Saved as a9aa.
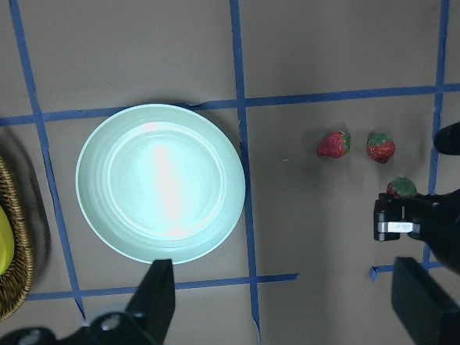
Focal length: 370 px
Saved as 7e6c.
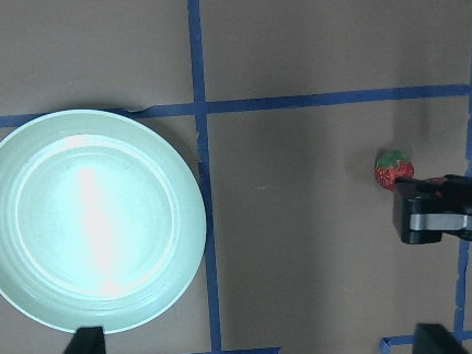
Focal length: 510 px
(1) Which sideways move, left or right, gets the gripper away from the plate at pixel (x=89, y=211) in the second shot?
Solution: right
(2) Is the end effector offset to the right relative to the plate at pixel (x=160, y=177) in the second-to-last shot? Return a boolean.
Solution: true
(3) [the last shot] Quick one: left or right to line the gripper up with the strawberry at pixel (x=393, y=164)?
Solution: right
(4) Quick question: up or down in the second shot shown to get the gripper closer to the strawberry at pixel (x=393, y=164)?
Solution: up
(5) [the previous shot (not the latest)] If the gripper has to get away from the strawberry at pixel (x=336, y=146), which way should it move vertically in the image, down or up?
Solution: down
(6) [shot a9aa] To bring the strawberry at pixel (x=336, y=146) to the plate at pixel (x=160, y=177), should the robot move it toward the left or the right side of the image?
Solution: left
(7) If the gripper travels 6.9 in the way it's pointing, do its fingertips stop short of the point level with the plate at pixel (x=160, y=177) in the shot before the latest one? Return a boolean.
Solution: true
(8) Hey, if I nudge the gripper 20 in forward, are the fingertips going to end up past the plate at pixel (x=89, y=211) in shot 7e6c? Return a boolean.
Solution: true
